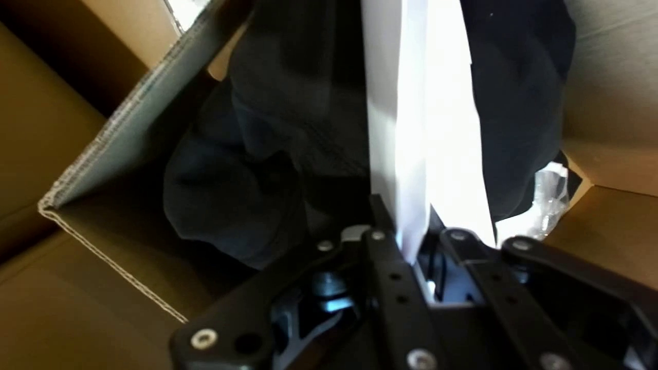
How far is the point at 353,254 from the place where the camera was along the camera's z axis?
125mm

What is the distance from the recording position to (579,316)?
10.7 cm

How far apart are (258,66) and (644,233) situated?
1.401 feet

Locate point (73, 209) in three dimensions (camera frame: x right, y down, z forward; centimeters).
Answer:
(-14.0, 1.3, 20.5)

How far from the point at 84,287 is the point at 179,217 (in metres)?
0.059

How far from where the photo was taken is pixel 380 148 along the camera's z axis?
15.8cm

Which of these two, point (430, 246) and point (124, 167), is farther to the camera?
point (124, 167)

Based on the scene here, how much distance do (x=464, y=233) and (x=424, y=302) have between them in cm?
5.0

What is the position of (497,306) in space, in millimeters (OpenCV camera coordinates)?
(39, 28, 88)

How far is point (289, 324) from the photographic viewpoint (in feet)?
0.344

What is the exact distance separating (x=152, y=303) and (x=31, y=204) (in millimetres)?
88

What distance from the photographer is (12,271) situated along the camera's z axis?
0.179 m

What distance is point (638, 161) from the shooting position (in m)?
0.376

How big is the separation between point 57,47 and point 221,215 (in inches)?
14.13

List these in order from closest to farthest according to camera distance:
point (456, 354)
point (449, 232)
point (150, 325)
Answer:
point (456, 354)
point (449, 232)
point (150, 325)

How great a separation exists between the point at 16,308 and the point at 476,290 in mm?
193

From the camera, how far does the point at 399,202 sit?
14.4 cm

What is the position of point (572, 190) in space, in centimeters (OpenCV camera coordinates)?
(28.9, 0.6, 45.3)

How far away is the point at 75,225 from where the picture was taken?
7.77 inches

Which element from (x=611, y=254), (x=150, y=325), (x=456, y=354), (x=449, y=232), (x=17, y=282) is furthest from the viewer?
(x=611, y=254)

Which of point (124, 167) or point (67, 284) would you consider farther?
point (124, 167)

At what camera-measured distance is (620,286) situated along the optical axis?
102 millimetres

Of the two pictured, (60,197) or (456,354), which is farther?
(60,197)
